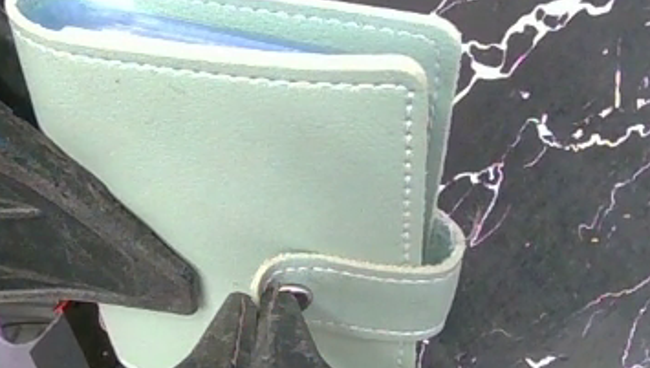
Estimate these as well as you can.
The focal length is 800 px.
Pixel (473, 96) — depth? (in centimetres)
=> 39.1cm.
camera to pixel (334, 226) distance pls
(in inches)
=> 5.4in.
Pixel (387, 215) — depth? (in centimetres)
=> 13.4cm.
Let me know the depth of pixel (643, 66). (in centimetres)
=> 35.3cm.
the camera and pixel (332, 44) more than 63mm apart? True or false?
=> True.
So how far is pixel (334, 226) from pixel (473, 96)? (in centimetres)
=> 26.7cm.
